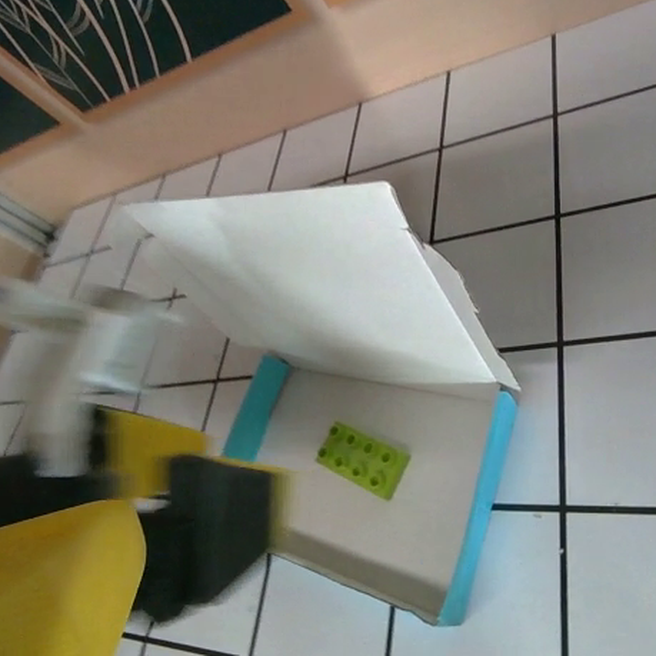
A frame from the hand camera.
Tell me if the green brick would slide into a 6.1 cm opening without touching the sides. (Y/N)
Y.
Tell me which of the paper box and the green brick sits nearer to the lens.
The paper box.
